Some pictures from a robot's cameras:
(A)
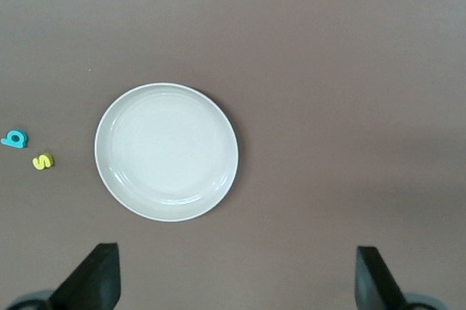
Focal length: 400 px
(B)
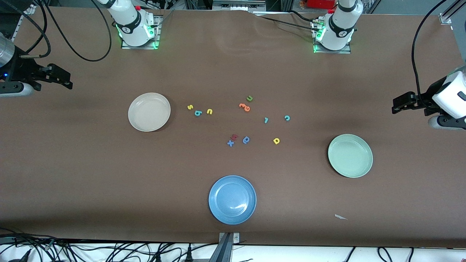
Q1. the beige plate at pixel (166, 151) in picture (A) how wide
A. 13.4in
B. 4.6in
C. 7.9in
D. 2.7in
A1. C

